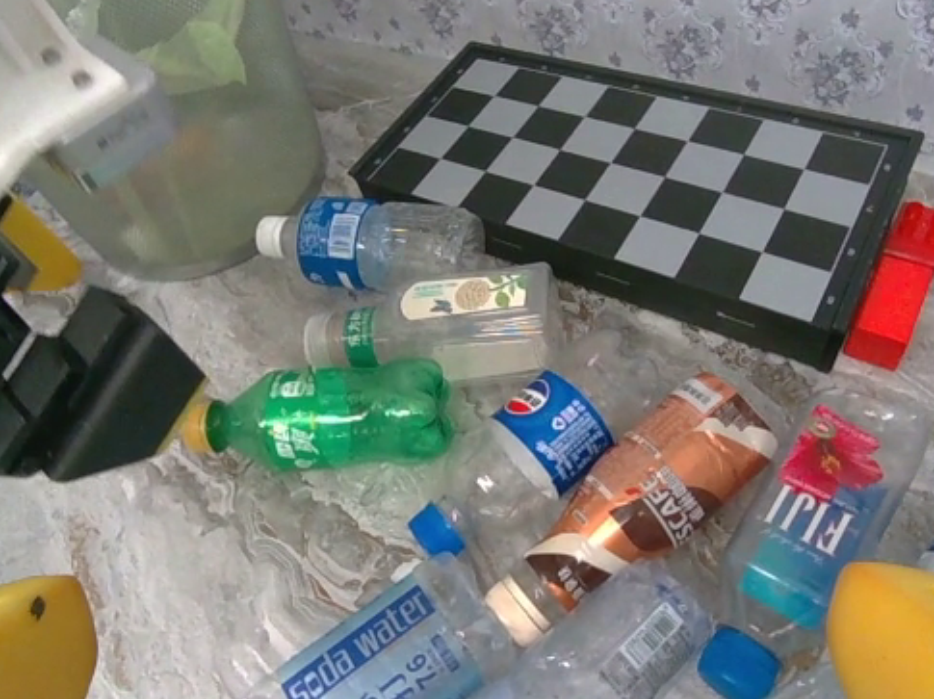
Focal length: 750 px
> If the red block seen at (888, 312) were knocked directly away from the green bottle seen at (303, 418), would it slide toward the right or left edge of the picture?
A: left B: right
B: right
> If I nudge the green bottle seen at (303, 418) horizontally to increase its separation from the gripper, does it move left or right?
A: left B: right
A: left
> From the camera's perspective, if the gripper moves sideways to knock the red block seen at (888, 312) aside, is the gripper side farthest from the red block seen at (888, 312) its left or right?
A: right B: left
B: left
